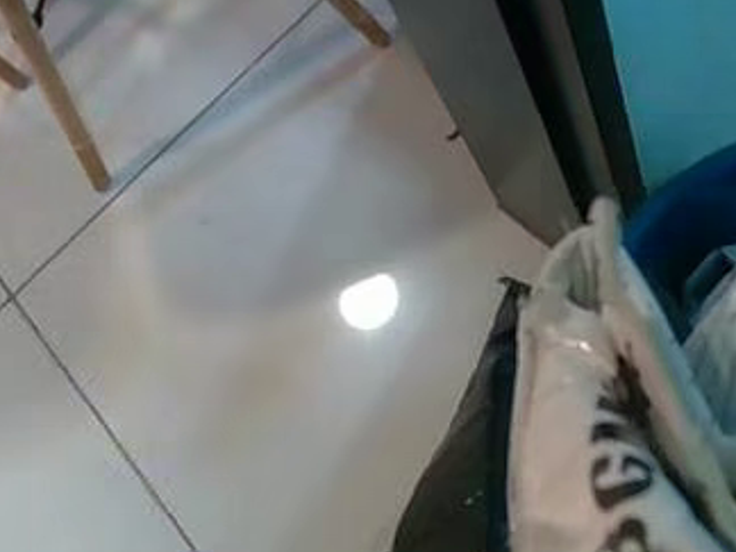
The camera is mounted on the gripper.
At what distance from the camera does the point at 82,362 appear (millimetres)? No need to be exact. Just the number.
973
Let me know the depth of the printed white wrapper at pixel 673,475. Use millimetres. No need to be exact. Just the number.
61
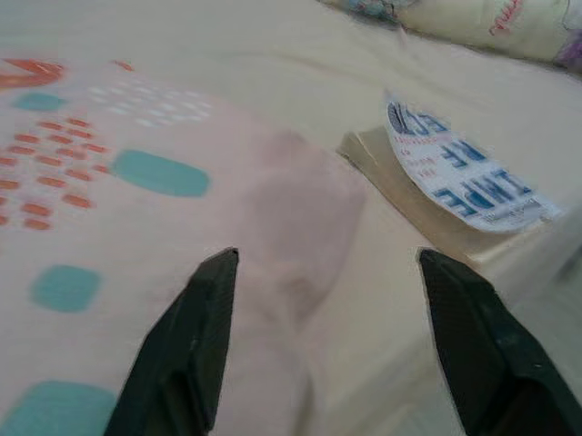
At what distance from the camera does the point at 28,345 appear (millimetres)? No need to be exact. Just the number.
105
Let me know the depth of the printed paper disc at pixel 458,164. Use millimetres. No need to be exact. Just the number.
360
